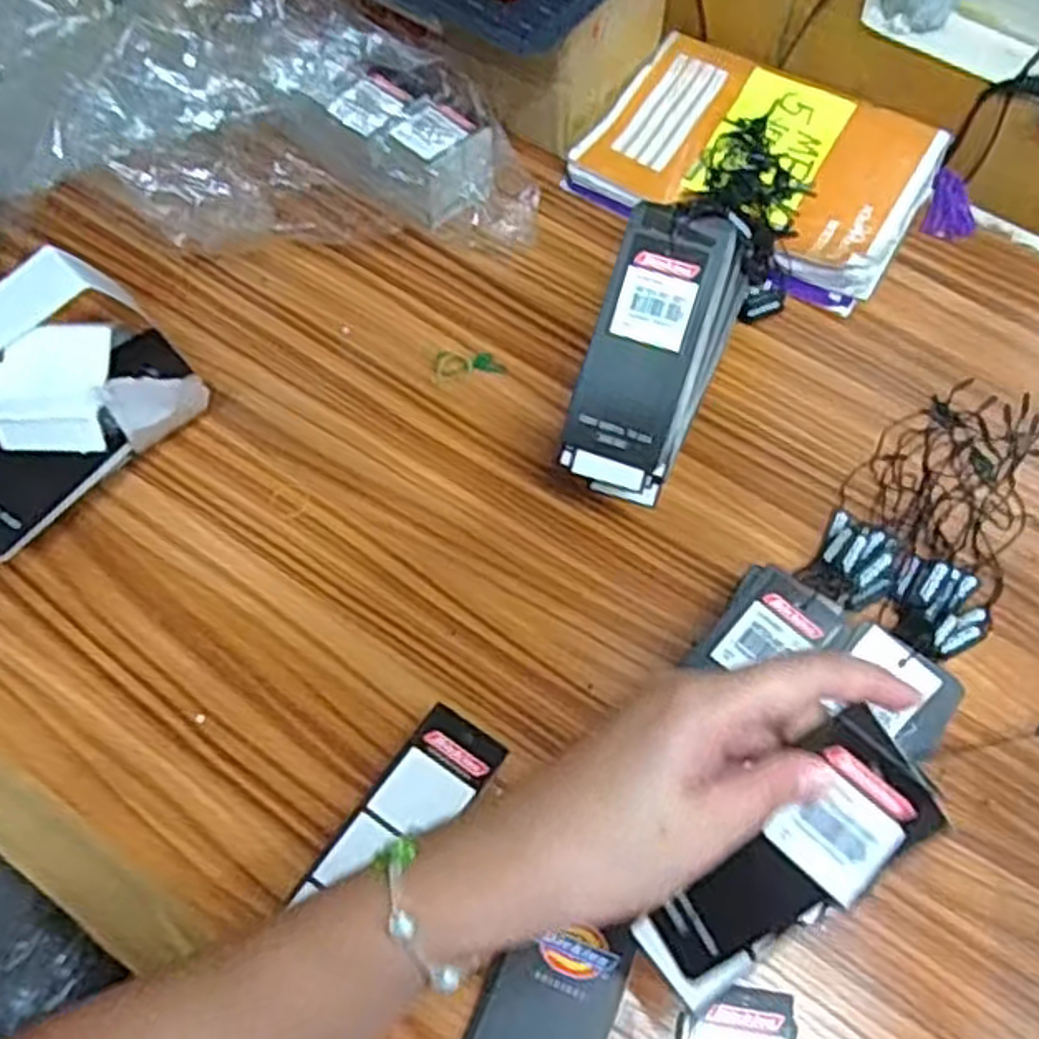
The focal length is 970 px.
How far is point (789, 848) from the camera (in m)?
0.325
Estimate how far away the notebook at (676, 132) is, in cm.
62.6
